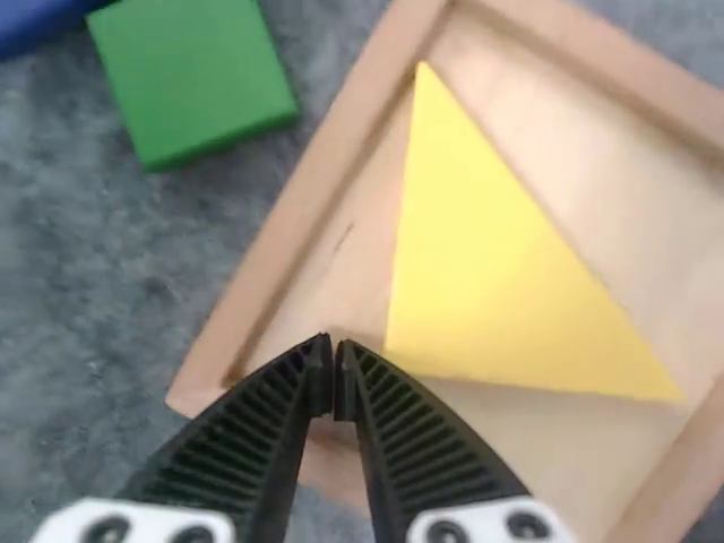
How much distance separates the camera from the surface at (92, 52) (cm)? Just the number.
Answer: 11.9
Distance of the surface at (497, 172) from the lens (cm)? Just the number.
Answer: 11.9
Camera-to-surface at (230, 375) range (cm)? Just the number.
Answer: 12.0
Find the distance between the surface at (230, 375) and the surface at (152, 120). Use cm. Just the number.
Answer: 6.0
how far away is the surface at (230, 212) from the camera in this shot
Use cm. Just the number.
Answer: 12.3
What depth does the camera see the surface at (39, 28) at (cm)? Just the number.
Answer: 11.0
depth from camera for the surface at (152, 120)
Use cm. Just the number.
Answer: 11.2
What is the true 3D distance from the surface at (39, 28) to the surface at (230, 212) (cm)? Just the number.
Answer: 5.6
